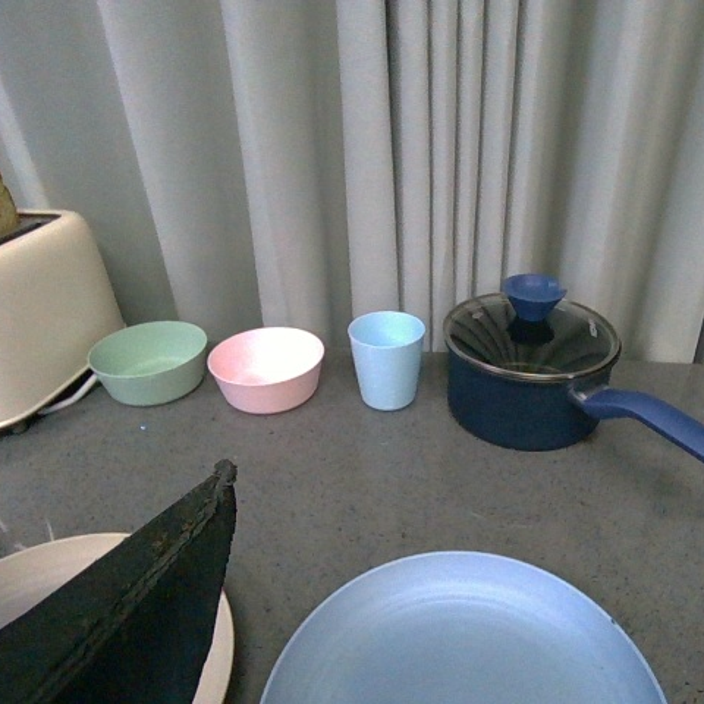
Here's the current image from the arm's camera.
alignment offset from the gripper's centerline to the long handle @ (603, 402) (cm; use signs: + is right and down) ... (+13.3, +19.4)
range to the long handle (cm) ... 46.6
